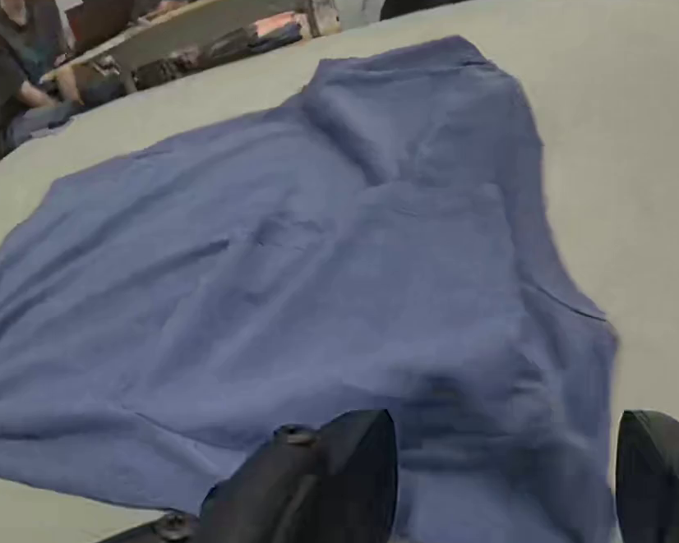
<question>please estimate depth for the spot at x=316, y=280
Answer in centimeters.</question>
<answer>25.6</answer>
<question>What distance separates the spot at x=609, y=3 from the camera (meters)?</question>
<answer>0.592</answer>
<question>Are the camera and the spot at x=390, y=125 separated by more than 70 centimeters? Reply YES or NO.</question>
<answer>NO</answer>
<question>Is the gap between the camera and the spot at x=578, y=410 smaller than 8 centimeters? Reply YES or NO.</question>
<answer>NO</answer>
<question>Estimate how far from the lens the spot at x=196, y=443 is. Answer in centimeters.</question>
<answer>20.3</answer>
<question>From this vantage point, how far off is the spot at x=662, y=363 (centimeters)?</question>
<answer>14.9</answer>
